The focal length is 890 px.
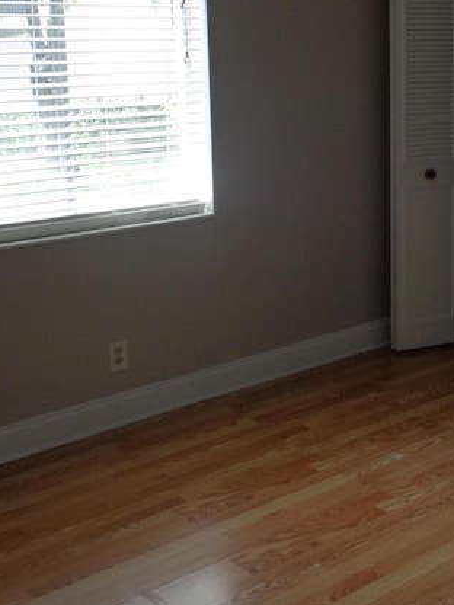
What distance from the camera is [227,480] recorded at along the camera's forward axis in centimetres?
343

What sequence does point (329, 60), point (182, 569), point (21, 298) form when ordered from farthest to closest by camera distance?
point (329, 60) → point (21, 298) → point (182, 569)

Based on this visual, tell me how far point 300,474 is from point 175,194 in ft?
4.49

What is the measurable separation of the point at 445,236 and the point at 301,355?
39.9 inches

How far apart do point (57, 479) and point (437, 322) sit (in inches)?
87.3

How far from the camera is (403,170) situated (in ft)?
14.7

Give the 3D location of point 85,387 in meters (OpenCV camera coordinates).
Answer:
(-0.59, 0.35, 3.88)

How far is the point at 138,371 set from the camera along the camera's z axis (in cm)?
402

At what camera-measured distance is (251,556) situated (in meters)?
2.92

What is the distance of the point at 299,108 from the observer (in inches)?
168

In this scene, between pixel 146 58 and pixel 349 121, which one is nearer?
pixel 146 58

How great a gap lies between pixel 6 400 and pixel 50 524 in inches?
26.2

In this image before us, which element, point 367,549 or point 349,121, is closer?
point 367,549

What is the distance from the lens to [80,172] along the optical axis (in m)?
3.70

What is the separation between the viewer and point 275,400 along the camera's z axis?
416 cm

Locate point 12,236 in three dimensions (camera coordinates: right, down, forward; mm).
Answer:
(-844, -267, 3579)

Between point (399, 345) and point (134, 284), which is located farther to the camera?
point (399, 345)

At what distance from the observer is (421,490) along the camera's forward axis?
3.25 m

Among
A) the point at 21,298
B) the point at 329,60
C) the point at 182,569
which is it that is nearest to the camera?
the point at 182,569

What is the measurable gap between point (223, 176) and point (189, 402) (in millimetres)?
1044

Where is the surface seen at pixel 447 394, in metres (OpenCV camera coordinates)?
(1.02, 0.42, 4.11)

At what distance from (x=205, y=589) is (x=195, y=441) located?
1.05 meters

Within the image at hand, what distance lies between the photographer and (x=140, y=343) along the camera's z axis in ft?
13.1
